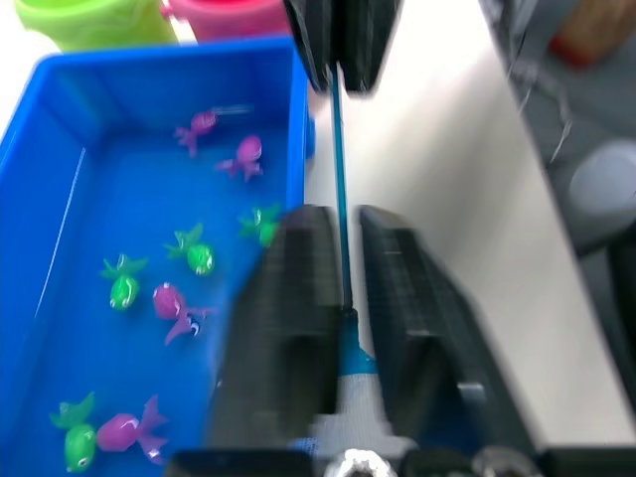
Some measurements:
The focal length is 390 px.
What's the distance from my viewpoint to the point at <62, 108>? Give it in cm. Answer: Estimated at 25.8 centimetres.
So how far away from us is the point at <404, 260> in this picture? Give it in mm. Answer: Close to 69 millimetres.
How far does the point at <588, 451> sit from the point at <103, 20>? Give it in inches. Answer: They're about 12.5 inches apart.
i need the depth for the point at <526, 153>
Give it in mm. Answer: The camera is 265 millimetres from the point at <526, 153>.
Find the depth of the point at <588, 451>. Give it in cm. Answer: 5.5 centimetres, roughly.
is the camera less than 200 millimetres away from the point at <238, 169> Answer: No.
